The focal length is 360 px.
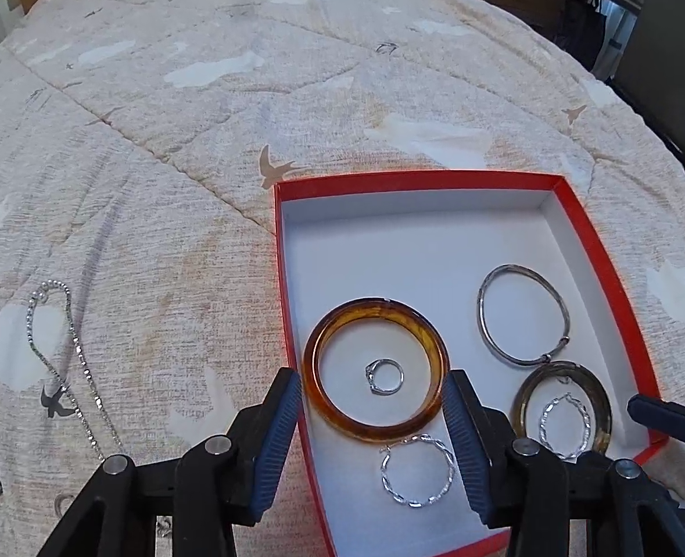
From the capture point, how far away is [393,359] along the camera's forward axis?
186 millimetres

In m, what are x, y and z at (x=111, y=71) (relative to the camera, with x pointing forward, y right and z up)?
(0.350, -0.319, 0.278)

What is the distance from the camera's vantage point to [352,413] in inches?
6.70

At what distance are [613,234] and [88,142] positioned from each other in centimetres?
49.0

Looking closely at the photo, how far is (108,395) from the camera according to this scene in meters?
0.159

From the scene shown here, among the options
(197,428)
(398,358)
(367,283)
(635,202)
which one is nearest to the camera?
(197,428)

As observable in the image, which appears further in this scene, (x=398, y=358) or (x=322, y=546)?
(x=398, y=358)

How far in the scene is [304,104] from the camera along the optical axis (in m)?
0.301

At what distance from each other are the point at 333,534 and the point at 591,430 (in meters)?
0.162

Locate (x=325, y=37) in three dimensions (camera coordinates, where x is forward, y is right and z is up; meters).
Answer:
(0.399, -0.030, 0.320)

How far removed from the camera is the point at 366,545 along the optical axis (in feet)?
0.451

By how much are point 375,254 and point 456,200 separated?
0.069 meters

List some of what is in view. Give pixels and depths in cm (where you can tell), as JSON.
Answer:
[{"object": "silver chain", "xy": [86, 368]}, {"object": "small silver ring", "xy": [385, 377]}, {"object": "red box", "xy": [602, 264], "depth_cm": 19.2}, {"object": "thin silver bangle", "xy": [523, 316]}, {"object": "dark bangle", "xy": [605, 402]}, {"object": "office chair", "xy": [683, 76]}]

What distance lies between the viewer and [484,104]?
31.8 centimetres

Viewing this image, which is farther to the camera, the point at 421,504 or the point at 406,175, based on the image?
the point at 406,175

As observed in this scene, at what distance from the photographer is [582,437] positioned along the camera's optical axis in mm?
165

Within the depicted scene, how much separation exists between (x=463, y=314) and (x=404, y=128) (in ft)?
0.546

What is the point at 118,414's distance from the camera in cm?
15.5
